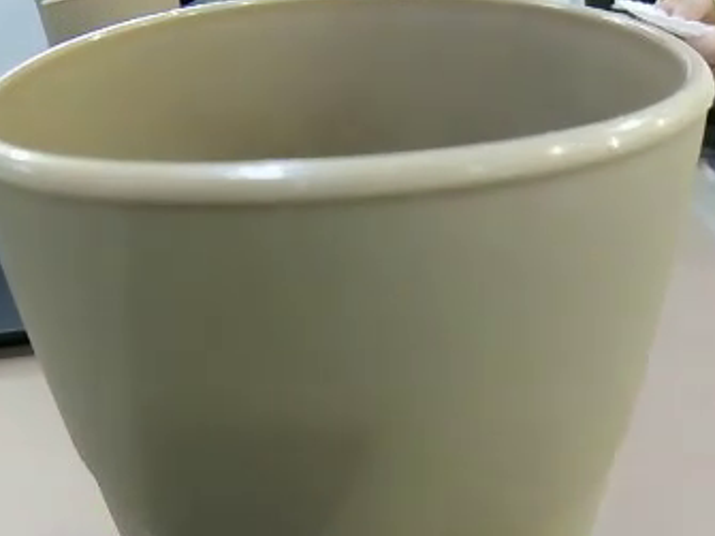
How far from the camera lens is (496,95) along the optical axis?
0.348 feet

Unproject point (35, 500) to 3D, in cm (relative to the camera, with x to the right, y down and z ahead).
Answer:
(-12.4, 8.7, 27.0)

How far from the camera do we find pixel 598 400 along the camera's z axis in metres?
0.070

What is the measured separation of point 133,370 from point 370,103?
0.067 m

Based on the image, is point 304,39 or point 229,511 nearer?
point 229,511

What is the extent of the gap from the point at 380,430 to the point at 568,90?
0.057 meters

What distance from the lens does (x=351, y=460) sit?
63 millimetres

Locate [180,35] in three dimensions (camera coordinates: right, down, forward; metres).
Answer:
(-0.026, -0.034, 0.108)

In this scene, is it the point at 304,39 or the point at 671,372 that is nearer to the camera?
the point at 304,39

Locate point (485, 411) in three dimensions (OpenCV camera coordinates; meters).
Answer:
(0.011, 0.012, 0.062)

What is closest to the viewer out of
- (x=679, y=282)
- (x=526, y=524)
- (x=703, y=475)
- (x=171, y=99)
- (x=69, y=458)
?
(x=526, y=524)

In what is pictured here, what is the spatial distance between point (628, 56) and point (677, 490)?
19.3cm

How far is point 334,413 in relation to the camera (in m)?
0.060

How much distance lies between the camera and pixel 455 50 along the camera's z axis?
108mm

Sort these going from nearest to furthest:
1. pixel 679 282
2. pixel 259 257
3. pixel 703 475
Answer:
pixel 259 257 → pixel 703 475 → pixel 679 282

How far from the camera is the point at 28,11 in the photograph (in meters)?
3.872

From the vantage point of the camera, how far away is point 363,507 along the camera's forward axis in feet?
0.217

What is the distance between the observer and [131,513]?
0.255ft

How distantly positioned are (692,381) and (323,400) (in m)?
0.266

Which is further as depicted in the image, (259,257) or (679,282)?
(679,282)

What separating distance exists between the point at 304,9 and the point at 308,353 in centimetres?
7.3

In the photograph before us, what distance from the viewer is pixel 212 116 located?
11.2 centimetres

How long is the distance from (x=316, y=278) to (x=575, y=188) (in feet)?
0.063
